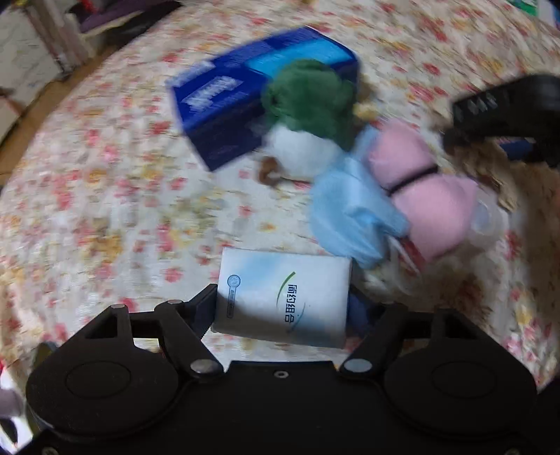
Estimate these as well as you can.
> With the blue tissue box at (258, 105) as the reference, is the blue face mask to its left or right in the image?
right
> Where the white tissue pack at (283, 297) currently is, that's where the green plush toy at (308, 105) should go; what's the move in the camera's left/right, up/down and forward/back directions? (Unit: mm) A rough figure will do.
left by 15 mm / down by 106 mm / back by 19 mm
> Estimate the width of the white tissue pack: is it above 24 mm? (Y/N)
Y
